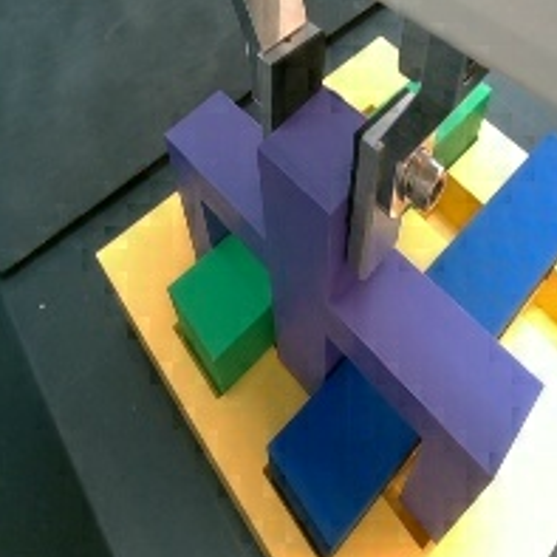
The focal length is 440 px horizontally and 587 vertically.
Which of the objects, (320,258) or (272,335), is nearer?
(320,258)

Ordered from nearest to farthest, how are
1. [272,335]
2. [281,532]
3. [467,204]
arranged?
[281,532] → [272,335] → [467,204]

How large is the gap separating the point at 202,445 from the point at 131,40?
0.232 metres

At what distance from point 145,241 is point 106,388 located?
75 mm

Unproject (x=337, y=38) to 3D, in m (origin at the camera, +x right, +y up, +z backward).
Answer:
(0.057, 0.171, -0.421)

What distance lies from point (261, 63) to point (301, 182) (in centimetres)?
2.9

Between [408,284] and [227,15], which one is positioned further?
[227,15]

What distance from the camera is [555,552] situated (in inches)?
8.54

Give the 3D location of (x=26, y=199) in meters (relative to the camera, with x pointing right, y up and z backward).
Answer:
(-0.173, 0.041, -0.312)

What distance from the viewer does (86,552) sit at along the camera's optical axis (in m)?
0.215

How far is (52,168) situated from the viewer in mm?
317

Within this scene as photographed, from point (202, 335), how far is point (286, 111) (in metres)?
0.085

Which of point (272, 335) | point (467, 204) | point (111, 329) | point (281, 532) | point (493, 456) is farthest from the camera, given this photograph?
point (111, 329)

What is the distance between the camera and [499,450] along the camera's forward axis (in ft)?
0.401

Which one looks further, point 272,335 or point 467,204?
point 467,204

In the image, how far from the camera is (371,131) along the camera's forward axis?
4.37 inches

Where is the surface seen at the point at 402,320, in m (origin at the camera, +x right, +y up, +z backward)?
(0.041, -0.010, -0.143)

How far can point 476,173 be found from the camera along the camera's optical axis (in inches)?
10.37

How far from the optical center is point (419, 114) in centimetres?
10.5

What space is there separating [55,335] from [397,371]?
240mm

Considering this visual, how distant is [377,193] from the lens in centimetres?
11.5

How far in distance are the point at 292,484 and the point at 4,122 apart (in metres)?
0.270

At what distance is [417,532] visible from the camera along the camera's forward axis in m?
0.193
